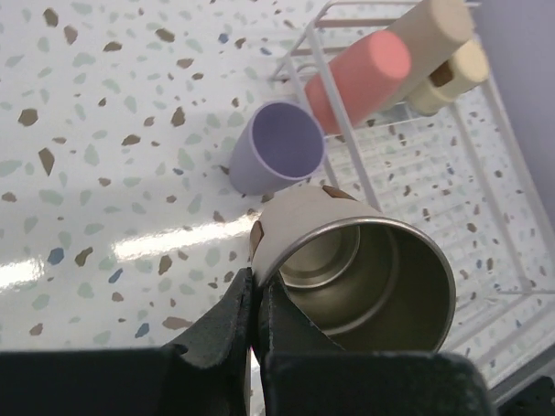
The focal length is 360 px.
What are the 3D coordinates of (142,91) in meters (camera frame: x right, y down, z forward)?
(-0.146, -0.126, 0.389)

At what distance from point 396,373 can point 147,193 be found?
1.202 ft

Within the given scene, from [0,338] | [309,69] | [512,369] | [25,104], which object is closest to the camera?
[0,338]

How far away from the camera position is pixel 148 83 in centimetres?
39.4

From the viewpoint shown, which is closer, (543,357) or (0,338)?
(0,338)

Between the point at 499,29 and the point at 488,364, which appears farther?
the point at 499,29

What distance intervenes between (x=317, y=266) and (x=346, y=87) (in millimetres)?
232

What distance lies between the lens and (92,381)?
32 mm

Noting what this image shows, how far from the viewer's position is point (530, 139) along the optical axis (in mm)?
687

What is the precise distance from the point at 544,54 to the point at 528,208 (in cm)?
28.7

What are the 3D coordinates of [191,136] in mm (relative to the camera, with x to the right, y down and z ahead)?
(-95, -80, 401)

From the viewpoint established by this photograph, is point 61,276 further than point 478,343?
No

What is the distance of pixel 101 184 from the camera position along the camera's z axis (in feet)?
1.15

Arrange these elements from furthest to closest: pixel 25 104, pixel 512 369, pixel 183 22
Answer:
pixel 512 369
pixel 183 22
pixel 25 104

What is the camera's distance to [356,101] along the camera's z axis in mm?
366

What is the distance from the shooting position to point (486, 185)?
22.38 inches

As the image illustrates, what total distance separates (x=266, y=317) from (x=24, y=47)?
40.1 centimetres

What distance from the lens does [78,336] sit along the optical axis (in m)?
0.31

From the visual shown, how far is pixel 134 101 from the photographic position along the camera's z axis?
0.38m

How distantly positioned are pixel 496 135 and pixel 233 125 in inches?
19.88

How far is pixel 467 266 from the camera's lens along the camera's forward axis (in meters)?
0.54

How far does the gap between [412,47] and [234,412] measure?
0.40m

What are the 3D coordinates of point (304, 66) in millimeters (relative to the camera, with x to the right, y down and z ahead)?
(35, -182, 460)
